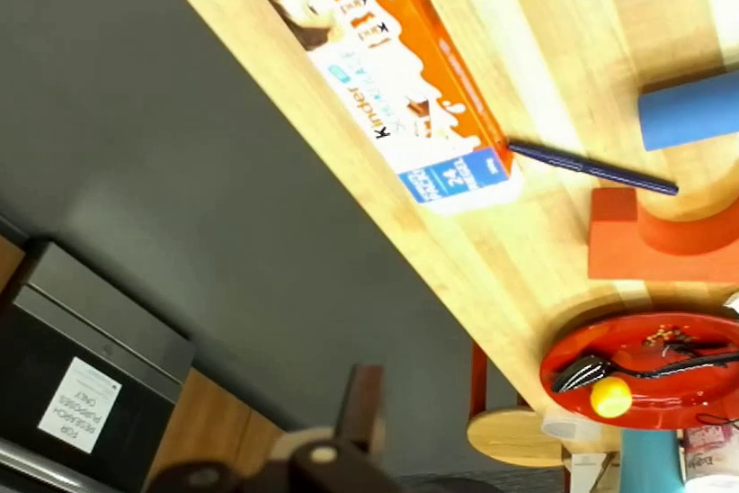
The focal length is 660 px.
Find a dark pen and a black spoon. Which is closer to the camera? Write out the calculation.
Dark pen: at (593, 168), depth ≈ 50.2 cm
Black spoon: at (698, 362), depth ≈ 68.8 cm
Comparison: 50.2 < 68.8
Answer: dark pen
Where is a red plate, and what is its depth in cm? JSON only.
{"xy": [677, 390], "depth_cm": 77.4}
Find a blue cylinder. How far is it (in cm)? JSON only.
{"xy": [703, 107], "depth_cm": 42.2}
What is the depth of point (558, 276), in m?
0.63
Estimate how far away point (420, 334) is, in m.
2.59
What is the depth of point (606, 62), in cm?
43.8
